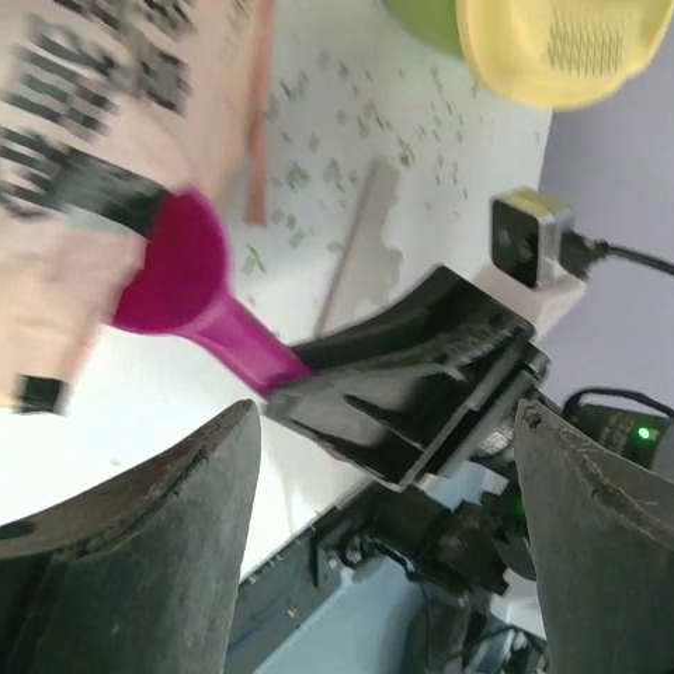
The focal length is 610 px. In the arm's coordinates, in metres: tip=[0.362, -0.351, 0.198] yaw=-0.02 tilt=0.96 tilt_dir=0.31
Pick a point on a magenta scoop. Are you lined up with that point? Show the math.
Magenta scoop: at (177, 301)
Going straight down, the gripper lands at: (113, 275)
Gap right in the picture: about 0.013 m
Gap up in the picture: about -0.013 m
Picture right, in the arm's axes = (cos(yaw), sin(yaw)) = (cos(-0.02), sin(-0.02)) = (1.000, -0.020)
Picture up, in the arm's axes = (-sin(yaw), cos(yaw)) = (0.020, 1.000)
Move = gap right * picture right + gap up * picture up = 0.013 * (1.000, -0.020) + (-0.013) * (0.020, 1.000) = (0.013, -0.013) m
Goal = tip + move = (0.362, -0.351) + (0.013, -0.013) = (0.375, -0.364) m
Length of the move = sqrt(0.013^2 + (-0.013)^2) = 0.018 m
Lined up (within 0.02 m)? 0.018 < 0.02, so yes
